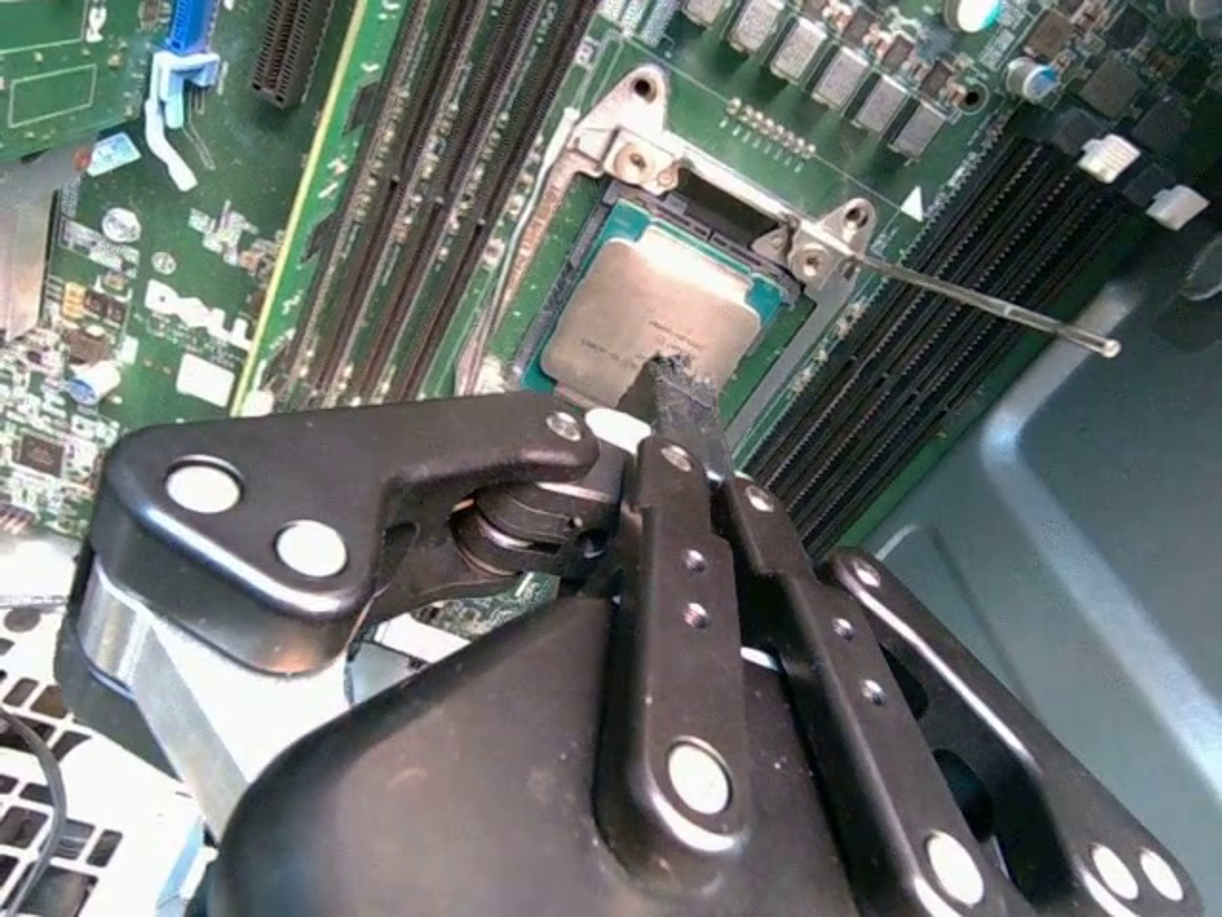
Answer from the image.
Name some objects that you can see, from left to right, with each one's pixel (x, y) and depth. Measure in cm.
silver capacitor: [90, 384]; 18.7 cm
green motherboard: [231, 207]; 17.2 cm
black expansion slot: [293, 33]; 14.4 cm
black expansion slot: [447, 46]; 15.2 cm
black expansion slot: [480, 115]; 15.9 cm
black expansion slot: [541, 88]; 15.6 cm
black expansion slot: [1028, 222]; 17.2 cm
silver capacitor: [1028, 79]; 14.9 cm

